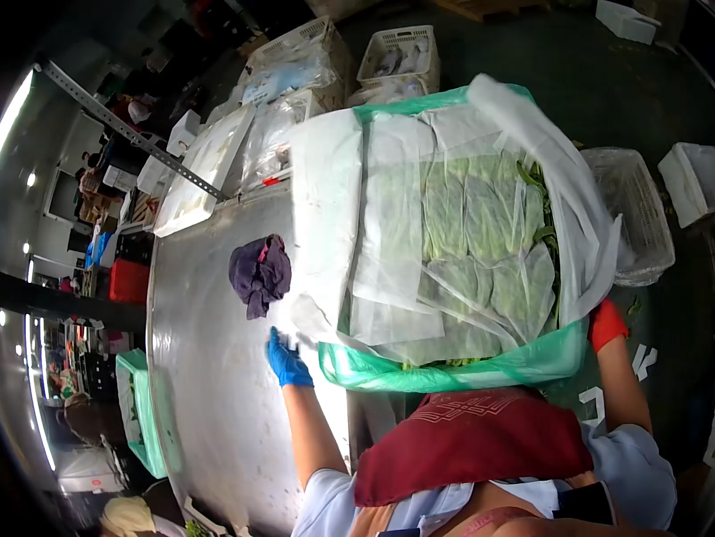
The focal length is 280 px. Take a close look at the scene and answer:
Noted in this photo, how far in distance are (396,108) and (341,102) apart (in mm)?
859

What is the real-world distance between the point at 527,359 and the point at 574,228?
239 millimetres

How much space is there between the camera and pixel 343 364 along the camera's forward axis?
0.482m

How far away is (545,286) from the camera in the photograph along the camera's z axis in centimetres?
35.7

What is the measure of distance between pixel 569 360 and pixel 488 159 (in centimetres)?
37.9

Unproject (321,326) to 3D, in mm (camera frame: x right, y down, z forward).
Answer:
(-66, 103, 483)

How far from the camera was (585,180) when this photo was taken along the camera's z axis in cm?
35.6

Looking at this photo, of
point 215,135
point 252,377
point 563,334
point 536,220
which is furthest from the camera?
point 215,135

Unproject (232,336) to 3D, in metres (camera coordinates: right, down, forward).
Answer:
(-0.380, 0.199, 0.744)

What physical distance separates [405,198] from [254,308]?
0.482 m

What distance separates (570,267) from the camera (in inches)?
13.86

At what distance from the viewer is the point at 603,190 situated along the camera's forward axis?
3.215 ft

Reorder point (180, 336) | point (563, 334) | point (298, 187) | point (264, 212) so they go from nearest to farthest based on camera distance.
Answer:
point (563, 334) < point (298, 187) < point (264, 212) < point (180, 336)

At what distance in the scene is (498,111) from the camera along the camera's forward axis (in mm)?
404

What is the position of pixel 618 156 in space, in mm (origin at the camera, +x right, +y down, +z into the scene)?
(1247, -562, 783)

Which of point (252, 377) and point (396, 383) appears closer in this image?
point (396, 383)

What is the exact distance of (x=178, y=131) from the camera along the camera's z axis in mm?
2038

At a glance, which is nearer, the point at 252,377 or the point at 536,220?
the point at 536,220

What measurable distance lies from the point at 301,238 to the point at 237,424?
0.613 metres

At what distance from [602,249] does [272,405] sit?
2.754 feet

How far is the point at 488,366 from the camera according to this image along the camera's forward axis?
1.306 feet

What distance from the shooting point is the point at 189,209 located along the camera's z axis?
2.716 feet
